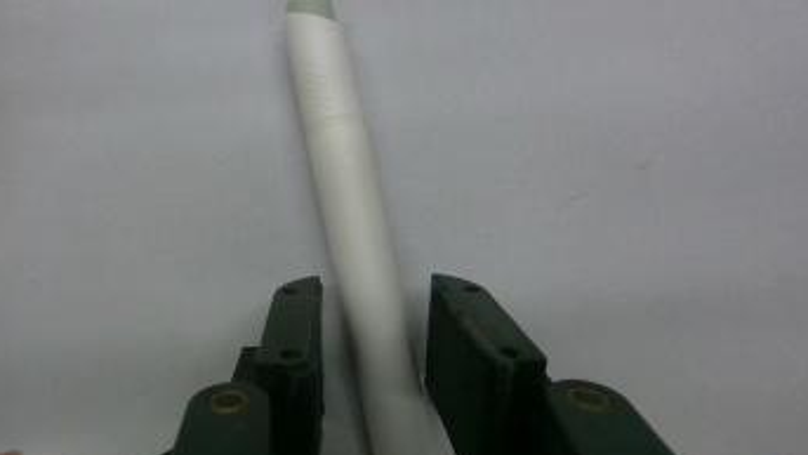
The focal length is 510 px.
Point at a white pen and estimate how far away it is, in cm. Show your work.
Location: (361, 272)
Edges: (341, 289), (396, 277)
Apparent size = sqrt((396 - 341)^2 + (289 - 277)^2) = 56 px
True size: about 1.2 cm
Depth = focal length * true size / apparent size = 510 * 1.2 / 56 = 10.9 cm
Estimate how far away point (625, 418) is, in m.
0.06
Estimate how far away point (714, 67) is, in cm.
12.1
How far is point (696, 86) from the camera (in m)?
0.12
